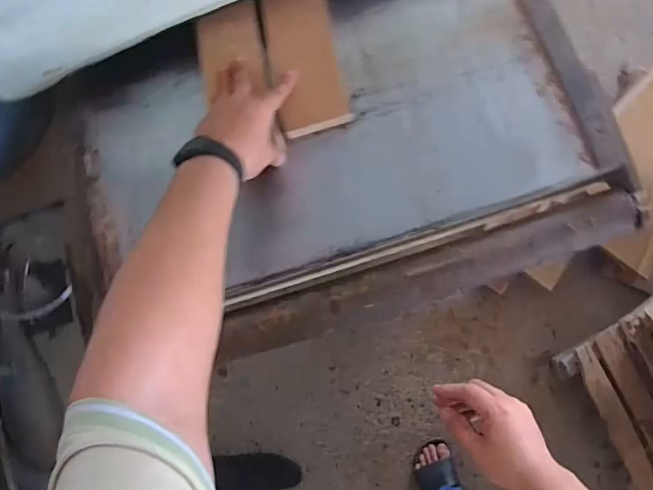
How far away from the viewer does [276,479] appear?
4.527 ft

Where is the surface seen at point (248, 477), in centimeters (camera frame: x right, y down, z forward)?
(-23.3, 64.8, 139.1)

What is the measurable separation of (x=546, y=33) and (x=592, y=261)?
2.760 feet

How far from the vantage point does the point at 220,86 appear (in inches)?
23.53

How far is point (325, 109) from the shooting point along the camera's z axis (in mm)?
613

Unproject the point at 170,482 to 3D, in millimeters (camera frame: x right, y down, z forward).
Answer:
(-91, 133, 272)

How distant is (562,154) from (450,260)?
0.587 ft

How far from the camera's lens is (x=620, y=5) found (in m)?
1.387

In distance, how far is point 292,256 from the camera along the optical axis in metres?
0.594

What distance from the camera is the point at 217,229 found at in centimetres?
43.4

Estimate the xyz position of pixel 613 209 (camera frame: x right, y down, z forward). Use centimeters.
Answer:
(32.9, -3.9, 55.2)

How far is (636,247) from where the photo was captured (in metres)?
1.170

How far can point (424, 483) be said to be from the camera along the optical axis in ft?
4.268

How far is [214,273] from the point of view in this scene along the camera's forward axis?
0.414 m

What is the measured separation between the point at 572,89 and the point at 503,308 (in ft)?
2.864
